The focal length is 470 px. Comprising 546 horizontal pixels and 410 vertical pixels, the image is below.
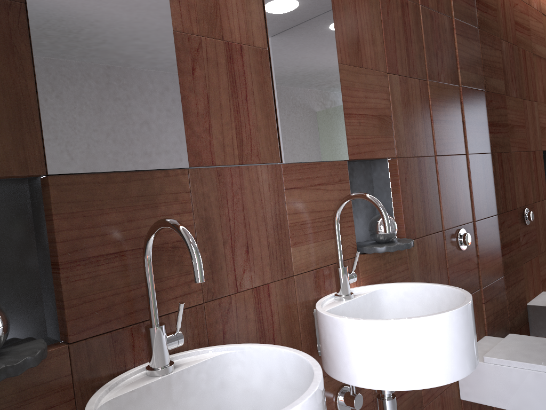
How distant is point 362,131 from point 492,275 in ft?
3.93

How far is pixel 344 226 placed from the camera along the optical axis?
1.51 metres

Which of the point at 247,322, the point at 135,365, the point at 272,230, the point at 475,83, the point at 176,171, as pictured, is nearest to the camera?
the point at 135,365

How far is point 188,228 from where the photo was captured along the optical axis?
1.09 m

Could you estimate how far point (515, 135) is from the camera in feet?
7.66

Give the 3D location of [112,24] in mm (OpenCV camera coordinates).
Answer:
(-334, -376, 984)

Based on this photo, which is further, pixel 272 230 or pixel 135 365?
pixel 272 230

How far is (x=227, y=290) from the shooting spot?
1160 mm

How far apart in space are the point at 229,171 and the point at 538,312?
193 cm

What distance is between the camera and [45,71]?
88cm

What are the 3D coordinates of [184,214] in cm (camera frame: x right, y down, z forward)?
(-20, 2, 109)

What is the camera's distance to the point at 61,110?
2.95ft

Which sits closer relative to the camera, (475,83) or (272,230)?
(272,230)

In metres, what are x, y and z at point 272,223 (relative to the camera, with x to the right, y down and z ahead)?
(0.00, 0.05, 1.28)

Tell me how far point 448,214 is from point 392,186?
40cm

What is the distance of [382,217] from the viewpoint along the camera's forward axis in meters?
1.28

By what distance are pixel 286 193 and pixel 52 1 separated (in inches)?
28.4

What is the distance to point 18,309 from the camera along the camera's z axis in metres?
0.93

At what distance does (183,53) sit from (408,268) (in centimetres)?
115

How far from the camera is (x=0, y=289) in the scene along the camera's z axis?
2.99 ft

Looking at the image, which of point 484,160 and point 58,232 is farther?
point 484,160

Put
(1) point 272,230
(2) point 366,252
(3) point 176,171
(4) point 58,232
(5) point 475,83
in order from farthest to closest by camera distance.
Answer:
(5) point 475,83 → (2) point 366,252 → (1) point 272,230 → (3) point 176,171 → (4) point 58,232

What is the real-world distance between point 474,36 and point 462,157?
26.0 inches
